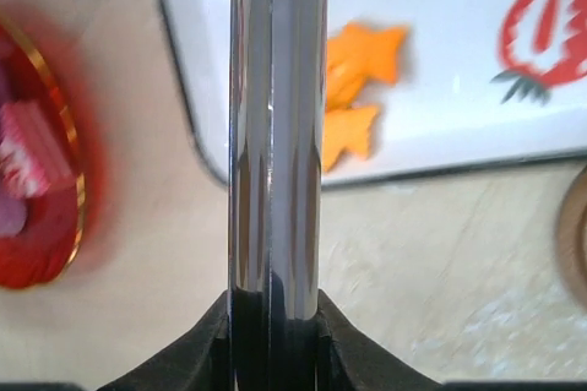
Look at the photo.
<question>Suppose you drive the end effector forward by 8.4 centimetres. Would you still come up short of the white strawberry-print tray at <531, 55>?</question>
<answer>Yes.</answer>
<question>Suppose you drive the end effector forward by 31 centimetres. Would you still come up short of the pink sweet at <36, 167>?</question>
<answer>No.</answer>
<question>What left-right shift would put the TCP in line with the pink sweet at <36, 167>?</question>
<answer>Left 17.8 centimetres.</answer>
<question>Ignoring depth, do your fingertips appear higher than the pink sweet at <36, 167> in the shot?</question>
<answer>No.</answer>
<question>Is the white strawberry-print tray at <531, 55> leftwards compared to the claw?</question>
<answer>No.</answer>
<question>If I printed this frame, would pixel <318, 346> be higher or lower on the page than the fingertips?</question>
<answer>Lower.</answer>
